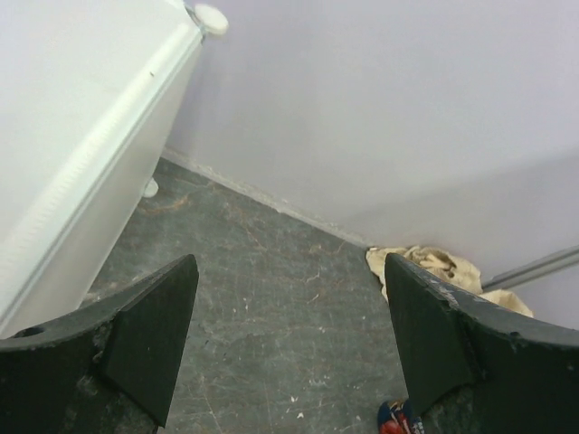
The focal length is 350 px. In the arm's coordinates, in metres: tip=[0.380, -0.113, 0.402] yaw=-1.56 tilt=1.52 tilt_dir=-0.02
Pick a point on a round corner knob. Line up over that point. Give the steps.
Round corner knob: pixel (210, 17)
Going straight down, the gripper lands at: (115, 399)
Gap right in the image ≈ -0.050 m, ignoring height (the point only appears right of the landing spot because of the viewpoint)
Gap up in the image ≈ 0.290 m
Image right, in the arm's axes = (cos(yaw), sin(yaw)) = (cos(-1.56), sin(-1.56)) = (0.011, -1.000)
Image up, in the arm's axes = (-sin(yaw), cos(yaw)) = (1.000, 0.011)
Move = gap right * image right + gap up * image up = -0.050 * (0.011, -1.000) + 0.290 * (1.000, 0.011) = (0.289, 0.053) m
New position = tip + move = (0.380, -0.113) + (0.289, 0.053) = (0.669, -0.060) m
Distance to move = sqrt(0.289^2 + 0.053^2) = 0.294 m
Lined up already (within 0.02 m)? 0.294 >= 0.02, so no
